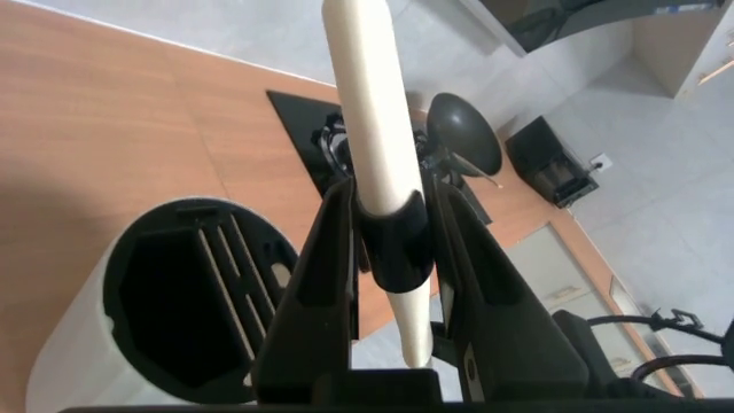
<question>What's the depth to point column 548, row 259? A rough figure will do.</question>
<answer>1.65 meters</answer>
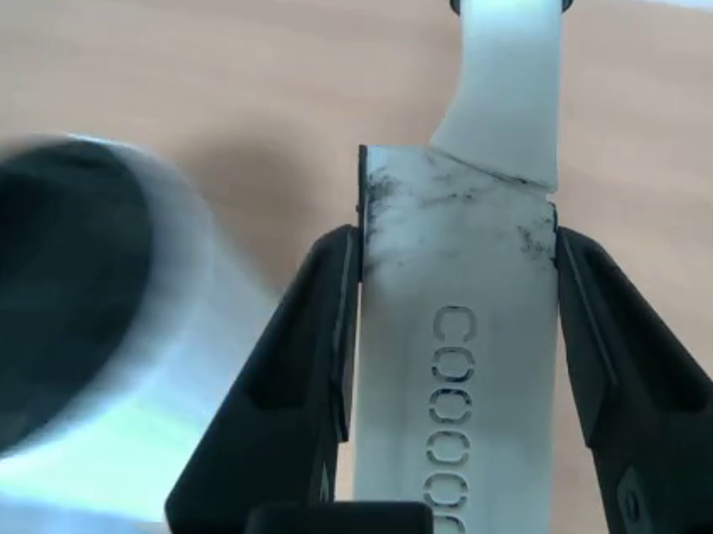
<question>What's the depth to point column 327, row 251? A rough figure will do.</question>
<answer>0.13 meters</answer>
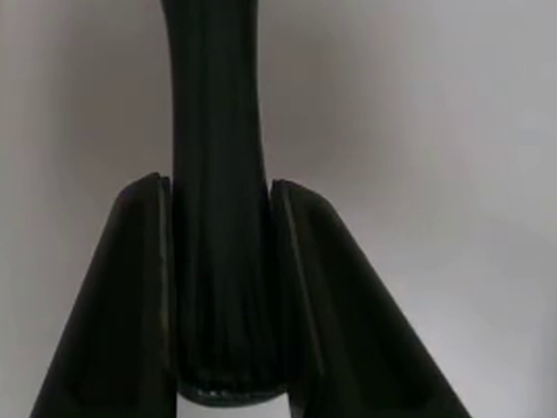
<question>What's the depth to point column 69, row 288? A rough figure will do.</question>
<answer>0.23 meters</answer>
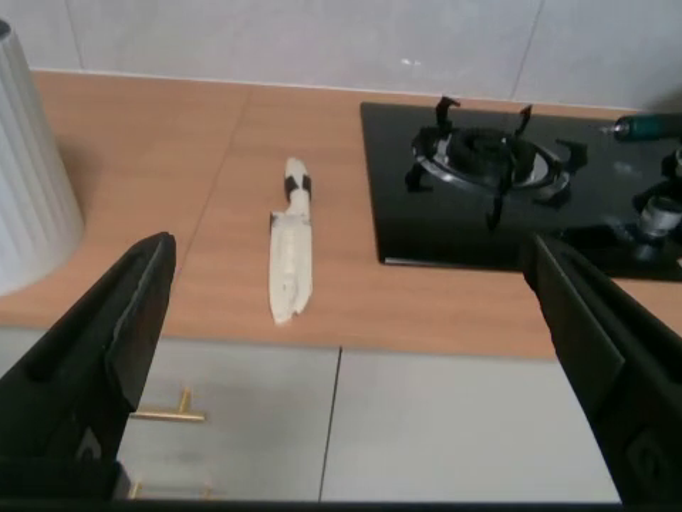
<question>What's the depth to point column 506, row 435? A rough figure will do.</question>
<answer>0.58 meters</answer>
